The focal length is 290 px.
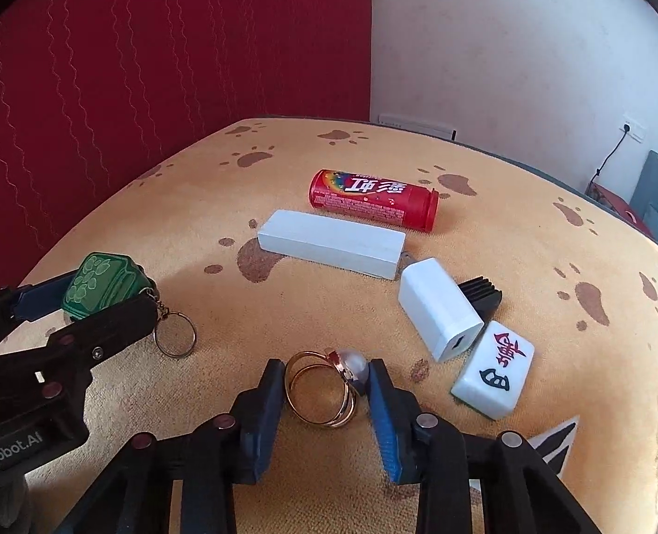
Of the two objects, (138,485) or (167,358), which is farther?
(167,358)

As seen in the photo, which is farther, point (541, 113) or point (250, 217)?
point (541, 113)

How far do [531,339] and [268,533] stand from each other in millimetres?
166

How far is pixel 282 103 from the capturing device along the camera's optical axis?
0.627 m

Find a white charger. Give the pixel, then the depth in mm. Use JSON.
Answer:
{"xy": [438, 315], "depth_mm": 116}

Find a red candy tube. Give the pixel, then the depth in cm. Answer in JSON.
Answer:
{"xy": [373, 199], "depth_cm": 19.0}

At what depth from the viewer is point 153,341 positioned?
139 mm

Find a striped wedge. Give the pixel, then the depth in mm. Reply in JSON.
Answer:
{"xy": [554, 439], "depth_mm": 69}

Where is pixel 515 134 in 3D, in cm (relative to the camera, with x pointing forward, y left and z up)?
(108.7, -90.4, 67.6)

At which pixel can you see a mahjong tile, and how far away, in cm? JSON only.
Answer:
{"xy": [494, 369], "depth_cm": 10.4}

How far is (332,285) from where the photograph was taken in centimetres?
16.6

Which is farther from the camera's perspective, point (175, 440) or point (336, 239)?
point (336, 239)

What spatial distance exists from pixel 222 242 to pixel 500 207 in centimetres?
24.1

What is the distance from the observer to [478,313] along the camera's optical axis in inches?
5.05

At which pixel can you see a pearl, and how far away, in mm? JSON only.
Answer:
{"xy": [321, 397], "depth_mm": 118}

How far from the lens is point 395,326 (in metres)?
0.145

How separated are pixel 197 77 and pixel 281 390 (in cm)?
49.8

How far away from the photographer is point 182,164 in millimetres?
326

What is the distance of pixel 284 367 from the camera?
0.394 feet

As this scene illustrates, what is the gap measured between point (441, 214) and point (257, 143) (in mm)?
255

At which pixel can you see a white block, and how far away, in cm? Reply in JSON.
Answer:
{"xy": [331, 242], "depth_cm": 17.0}

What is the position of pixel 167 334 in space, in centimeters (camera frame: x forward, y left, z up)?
(14.3, 9.3, -3.7)

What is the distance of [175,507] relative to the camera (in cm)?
7.6
